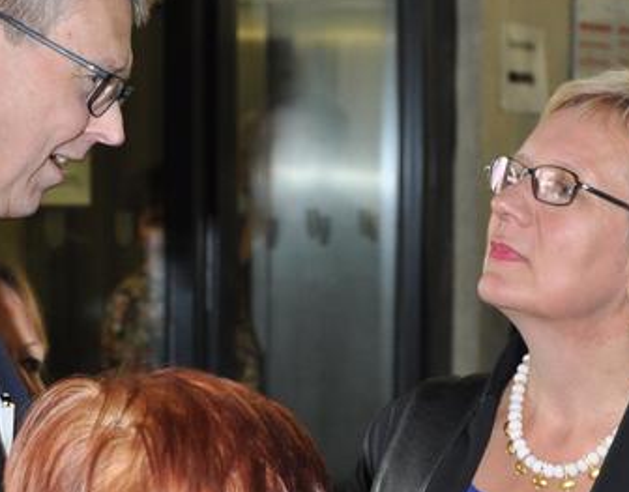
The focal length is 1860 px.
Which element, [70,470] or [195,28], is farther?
[195,28]

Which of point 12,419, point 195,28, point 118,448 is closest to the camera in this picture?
point 118,448

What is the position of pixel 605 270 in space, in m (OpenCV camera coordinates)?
(0.39, 0.03, 2.46)

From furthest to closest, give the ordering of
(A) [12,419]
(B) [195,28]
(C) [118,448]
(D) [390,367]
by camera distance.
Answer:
(D) [390,367] > (B) [195,28] > (A) [12,419] > (C) [118,448]

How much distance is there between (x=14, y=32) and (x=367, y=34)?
355cm

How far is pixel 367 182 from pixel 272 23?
74 cm

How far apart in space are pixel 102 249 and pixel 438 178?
151 centimetres

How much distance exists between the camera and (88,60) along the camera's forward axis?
2.24 metres

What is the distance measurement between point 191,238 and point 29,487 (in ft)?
11.2

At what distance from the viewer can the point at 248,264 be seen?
16.8ft

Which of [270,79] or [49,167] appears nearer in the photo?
[49,167]

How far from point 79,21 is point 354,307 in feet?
11.5

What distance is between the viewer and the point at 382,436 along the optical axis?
8.41 ft

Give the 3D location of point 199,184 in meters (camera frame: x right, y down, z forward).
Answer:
(-0.30, -0.16, 4.87)

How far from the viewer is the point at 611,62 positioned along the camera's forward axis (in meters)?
6.46

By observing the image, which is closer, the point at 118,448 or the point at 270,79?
the point at 118,448

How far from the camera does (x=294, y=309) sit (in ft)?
17.7

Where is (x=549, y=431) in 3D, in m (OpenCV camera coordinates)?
(0.31, 0.25, 2.45)

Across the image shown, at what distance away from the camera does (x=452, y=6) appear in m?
5.84

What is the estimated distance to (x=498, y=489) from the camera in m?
2.42

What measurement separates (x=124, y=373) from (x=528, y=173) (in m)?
1.11

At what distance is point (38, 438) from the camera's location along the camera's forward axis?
1.48m

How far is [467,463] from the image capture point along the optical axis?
2445 millimetres
